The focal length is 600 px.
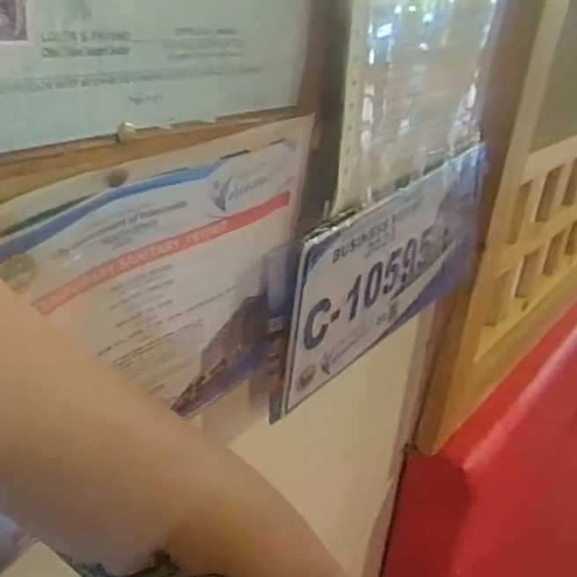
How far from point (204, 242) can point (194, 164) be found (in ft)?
0.144

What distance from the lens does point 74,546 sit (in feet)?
0.635

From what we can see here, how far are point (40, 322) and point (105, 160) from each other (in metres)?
0.095

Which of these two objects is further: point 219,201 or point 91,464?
point 219,201

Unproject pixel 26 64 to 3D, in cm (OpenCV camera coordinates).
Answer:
(-9.0, -7.7, 20.5)

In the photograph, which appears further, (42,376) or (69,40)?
(69,40)

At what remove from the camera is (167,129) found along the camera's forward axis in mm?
267

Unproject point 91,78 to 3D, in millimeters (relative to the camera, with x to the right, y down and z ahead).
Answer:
(-75, -79, 226)

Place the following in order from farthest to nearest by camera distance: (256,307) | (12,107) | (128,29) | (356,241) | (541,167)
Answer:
(541,167) > (356,241) > (256,307) > (128,29) > (12,107)

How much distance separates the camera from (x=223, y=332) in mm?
358

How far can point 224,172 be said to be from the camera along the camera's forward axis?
11.54 inches

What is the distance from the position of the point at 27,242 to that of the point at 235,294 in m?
0.141

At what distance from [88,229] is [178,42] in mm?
87

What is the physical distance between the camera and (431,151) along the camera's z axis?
452mm

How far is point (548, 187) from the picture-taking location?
820 mm

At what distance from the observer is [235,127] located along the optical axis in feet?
0.953

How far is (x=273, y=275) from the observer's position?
353mm

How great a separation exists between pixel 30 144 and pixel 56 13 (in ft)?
0.152

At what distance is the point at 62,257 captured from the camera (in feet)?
0.793

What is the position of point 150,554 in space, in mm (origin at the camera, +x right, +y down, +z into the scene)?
(-47, 90, 203)

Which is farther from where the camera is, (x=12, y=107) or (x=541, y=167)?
(x=541, y=167)

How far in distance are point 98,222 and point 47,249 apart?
1.06 inches

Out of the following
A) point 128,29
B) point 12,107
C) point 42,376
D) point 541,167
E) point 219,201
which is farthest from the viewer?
point 541,167
